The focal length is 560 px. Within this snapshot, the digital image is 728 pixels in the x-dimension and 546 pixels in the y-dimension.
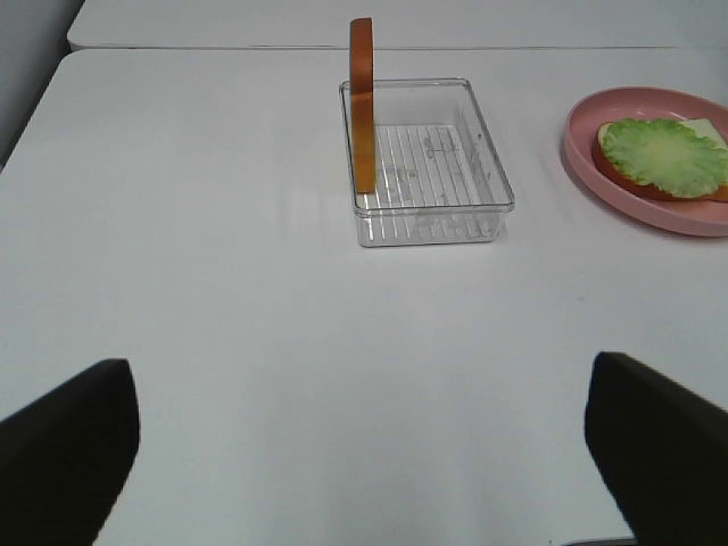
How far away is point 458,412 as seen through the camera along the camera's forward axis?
0.38 m

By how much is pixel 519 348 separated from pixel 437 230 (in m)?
0.12

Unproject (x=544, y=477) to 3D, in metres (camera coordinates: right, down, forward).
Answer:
(0.114, 0.143, 0.354)

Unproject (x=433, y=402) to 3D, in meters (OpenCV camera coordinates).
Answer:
(0.049, 0.105, 0.385)

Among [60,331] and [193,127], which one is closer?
[60,331]

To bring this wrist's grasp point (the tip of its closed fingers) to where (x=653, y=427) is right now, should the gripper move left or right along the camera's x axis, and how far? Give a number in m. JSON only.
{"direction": "right", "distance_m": 0.050}

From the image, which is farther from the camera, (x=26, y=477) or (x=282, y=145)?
(x=282, y=145)

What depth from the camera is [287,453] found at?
0.36 metres

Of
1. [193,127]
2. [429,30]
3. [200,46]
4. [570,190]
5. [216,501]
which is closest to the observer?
[216,501]

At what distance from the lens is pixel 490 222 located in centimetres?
47.3

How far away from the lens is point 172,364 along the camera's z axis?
1.296ft

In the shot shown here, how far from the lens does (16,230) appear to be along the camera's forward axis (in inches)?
18.60

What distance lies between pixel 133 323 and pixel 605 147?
1.468ft

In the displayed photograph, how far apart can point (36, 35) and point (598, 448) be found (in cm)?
74.2

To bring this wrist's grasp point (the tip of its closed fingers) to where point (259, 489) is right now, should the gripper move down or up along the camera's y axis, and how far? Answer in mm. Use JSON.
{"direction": "down", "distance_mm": 114}

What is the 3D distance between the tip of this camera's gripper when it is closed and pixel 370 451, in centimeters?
25.8

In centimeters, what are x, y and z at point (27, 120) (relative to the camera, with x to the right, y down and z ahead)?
(-36.4, -14.0, 61.8)

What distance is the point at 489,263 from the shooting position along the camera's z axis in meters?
0.47

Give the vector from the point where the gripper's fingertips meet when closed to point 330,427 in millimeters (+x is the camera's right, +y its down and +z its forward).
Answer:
(-21, 86, 248)

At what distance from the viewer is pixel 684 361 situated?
0.42 metres

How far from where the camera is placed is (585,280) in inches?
18.31

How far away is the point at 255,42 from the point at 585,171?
1.382 feet

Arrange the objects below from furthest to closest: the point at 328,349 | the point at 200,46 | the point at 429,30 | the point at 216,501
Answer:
1. the point at 429,30
2. the point at 200,46
3. the point at 328,349
4. the point at 216,501

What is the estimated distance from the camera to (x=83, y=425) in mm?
98

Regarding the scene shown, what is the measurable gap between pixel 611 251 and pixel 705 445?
43.6cm

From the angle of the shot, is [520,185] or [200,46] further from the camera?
[200,46]

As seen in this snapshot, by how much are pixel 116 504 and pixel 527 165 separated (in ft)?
1.47
